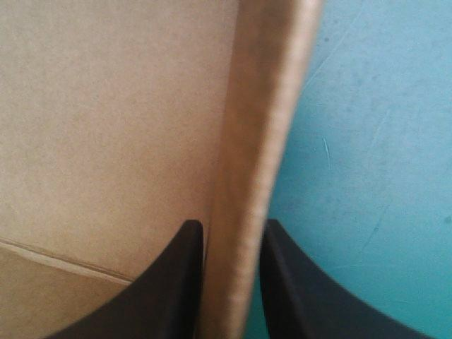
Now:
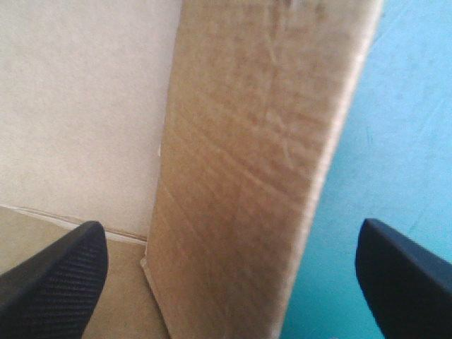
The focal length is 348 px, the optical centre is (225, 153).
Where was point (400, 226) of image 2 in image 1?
[363, 228]
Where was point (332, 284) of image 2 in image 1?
hidden
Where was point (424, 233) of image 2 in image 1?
[387, 234]
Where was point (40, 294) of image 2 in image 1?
on the gripper
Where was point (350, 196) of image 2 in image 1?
[315, 202]
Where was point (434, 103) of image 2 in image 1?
[382, 113]
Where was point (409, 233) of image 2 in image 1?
[372, 234]
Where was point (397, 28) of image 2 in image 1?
[341, 49]
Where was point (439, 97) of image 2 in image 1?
[386, 108]
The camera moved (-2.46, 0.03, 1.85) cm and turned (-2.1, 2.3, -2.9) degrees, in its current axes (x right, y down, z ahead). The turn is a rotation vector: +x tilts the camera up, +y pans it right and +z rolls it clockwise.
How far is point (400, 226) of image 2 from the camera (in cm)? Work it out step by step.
Same point in image 1: (363, 228)
Lens distortion: small
Without the rotation = (363, 228) rotated by (2.1, -2.3, 2.9) degrees = (343, 220)
Disparity in x = 343 - 400 = -57 px
Pixels from centre = 343 - 225 = 118 px
Depth = (focal length * move right - pixels from centre * move ahead) / disparity = (348 * (-2.46) - 118 * 1.85) / (-57) = (-856.08 - 218.3) / (-57) = -1074.38 / (-57) = 18.8 cm
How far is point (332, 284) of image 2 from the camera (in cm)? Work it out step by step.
Same point in image 1: hidden, so can't triangulate
Depth by eye ~ 20.2 cm
